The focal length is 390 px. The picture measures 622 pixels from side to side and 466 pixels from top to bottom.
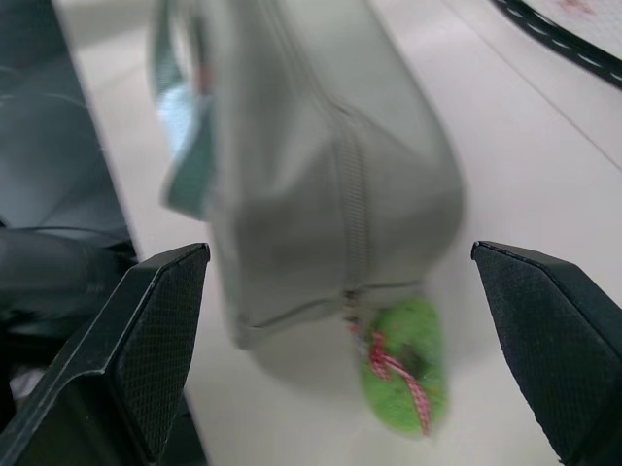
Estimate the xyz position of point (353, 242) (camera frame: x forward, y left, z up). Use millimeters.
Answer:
(155, -19, -4)

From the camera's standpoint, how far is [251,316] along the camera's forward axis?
0.176 metres

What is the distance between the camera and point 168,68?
272mm

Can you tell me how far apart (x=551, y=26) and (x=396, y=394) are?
0.422 metres

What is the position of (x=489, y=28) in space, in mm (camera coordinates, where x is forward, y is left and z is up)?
(419, -201, 225)

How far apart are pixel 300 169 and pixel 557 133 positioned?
313mm

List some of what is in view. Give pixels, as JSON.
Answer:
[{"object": "green plush keychain", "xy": [407, 361]}]

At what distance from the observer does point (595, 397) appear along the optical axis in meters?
0.061

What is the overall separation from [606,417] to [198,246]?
0.089 m

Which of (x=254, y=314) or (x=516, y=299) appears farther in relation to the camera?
(x=254, y=314)

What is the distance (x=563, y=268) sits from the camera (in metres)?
0.075

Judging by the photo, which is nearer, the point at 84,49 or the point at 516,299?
the point at 516,299

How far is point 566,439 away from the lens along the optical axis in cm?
6.7

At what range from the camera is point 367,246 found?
15.8cm

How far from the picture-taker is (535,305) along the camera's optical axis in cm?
7.6

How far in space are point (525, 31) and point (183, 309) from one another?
1.581 ft

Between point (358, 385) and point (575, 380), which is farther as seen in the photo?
point (358, 385)

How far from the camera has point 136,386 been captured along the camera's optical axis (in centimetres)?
6.2
